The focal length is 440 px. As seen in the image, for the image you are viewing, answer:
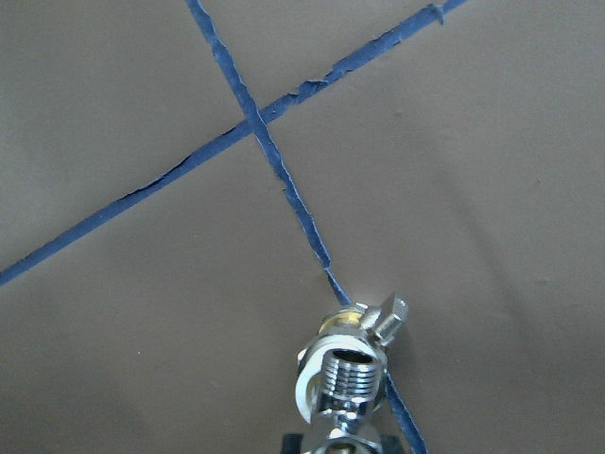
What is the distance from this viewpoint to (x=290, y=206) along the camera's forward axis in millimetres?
283

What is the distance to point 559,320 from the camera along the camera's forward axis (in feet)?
0.813

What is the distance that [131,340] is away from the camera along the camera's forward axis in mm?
319

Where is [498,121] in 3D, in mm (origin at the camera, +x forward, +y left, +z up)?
(249, -111, 59)

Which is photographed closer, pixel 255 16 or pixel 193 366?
pixel 255 16

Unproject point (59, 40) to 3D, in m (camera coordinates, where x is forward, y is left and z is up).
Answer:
(0.319, 0.179, 0.136)

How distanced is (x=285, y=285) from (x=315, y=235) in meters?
0.038

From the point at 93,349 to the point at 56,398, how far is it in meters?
0.055

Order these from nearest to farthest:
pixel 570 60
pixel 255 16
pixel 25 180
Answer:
pixel 570 60 < pixel 255 16 < pixel 25 180

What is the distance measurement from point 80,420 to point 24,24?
30.3cm

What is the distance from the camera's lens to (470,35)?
25.0 centimetres

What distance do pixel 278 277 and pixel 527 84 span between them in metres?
0.187

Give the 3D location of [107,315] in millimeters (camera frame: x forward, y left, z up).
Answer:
(323, 145, -66)

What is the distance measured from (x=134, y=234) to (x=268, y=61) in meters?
0.153

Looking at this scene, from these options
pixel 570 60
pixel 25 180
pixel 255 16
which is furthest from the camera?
pixel 25 180

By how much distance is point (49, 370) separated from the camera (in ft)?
1.114

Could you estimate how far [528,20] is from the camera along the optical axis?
0.242 meters

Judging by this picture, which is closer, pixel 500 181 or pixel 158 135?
pixel 500 181

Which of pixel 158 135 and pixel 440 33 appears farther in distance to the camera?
pixel 158 135

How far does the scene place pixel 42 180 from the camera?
13.01 inches

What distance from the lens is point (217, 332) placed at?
301 mm

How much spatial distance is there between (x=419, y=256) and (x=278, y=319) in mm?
100

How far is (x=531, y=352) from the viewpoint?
0.828 feet
